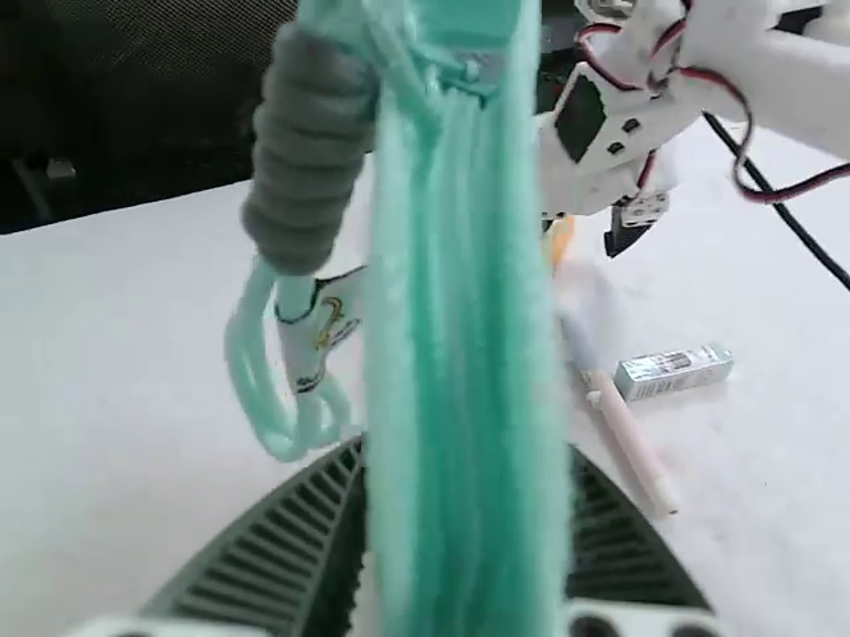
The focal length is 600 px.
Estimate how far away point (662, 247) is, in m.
0.406
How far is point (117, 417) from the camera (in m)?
0.308
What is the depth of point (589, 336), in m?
0.342
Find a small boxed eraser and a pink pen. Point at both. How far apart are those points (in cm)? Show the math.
Small boxed eraser: pixel (672, 373), depth ≈ 30.6 cm
Pink pen: pixel (624, 443), depth ≈ 28.6 cm
Offset in the image plane ≈ 4.4 cm
Depth offset = 30.6 − 28.6 = 2.0 cm
Total distance = √(offset in the image plane² + depth offset²) = √(4.4² + 2.0²) = 4.8 cm
